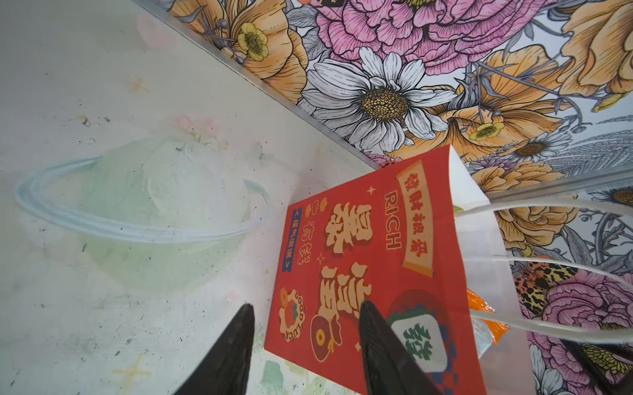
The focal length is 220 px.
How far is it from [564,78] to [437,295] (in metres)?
0.495

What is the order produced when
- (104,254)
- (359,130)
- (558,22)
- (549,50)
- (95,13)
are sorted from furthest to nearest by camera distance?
(359,130) → (549,50) → (558,22) → (95,13) → (104,254)

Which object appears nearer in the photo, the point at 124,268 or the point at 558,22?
the point at 124,268

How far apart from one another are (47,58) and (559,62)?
2.403 feet

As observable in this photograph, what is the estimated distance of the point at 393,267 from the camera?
0.684 feet

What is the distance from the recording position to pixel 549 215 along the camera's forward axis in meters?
0.650

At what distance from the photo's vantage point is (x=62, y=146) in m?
0.242

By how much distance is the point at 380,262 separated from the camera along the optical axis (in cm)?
22.2

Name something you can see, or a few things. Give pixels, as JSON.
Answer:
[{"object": "clear dish", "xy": [144, 219]}]

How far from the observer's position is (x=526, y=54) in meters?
0.366

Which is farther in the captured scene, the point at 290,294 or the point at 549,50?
the point at 549,50

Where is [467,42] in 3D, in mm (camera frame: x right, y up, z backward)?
(261, 226, -362)

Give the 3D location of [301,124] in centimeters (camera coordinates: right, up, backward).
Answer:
(-1.6, 13.5, -48.8)

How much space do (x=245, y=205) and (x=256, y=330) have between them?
17.1cm

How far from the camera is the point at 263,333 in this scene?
0.323 m

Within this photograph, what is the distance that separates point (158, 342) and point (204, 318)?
0.164ft

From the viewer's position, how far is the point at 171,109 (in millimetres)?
324

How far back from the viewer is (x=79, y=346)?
0.703ft
